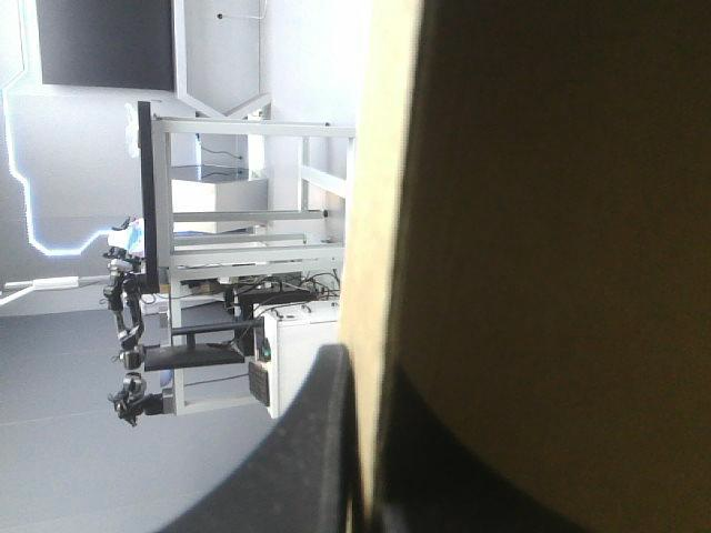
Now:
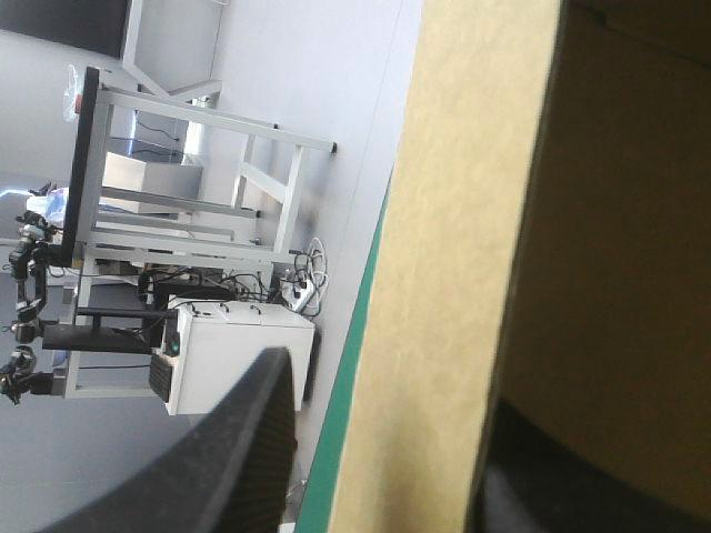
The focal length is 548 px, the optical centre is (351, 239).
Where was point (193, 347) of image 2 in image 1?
[283, 350]
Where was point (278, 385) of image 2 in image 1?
on the gripper
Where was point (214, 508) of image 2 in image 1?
on the gripper
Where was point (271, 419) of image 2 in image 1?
on the gripper
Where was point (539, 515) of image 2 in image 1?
on the gripper
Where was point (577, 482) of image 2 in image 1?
on the gripper
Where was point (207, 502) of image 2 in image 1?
on the gripper
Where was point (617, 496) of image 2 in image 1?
on the gripper
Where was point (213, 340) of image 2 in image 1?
[300, 341]
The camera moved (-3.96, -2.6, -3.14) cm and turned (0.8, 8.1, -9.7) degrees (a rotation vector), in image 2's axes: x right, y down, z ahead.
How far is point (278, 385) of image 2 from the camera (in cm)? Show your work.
In image 1: it moves with the camera, so can't triangulate
Depth ≈ 10.0 cm
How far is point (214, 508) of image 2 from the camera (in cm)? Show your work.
In image 1: it moves with the camera, so can't triangulate
Depth ≈ 6.3 cm
